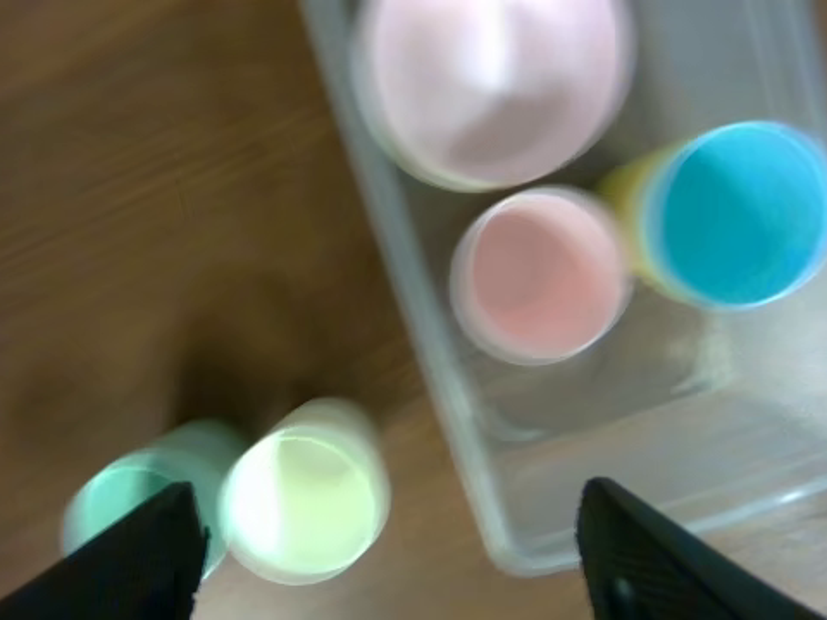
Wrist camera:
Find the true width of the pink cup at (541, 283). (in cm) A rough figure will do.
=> Around 8 centimeters, I'd say.
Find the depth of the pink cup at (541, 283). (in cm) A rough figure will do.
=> Looks like 26 centimeters.
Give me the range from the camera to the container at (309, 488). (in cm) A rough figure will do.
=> It's about 29 centimeters away.
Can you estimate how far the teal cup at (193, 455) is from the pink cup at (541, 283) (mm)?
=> Straight line: 198 millimeters.
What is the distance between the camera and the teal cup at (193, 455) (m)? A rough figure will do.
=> About 0.29 meters.
